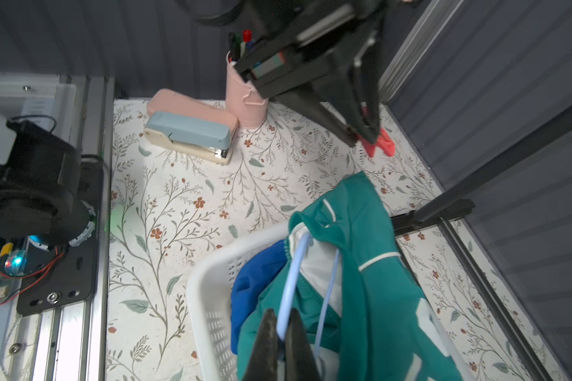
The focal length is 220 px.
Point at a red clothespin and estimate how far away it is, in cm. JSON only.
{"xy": [385, 144], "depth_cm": 19.2}
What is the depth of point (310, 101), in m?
0.147
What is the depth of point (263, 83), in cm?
14.9
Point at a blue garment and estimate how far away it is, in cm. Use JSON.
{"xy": [259, 271], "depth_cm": 24.6}
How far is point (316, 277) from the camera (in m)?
0.243
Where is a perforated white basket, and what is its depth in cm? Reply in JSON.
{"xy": [211, 282], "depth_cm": 24.4}
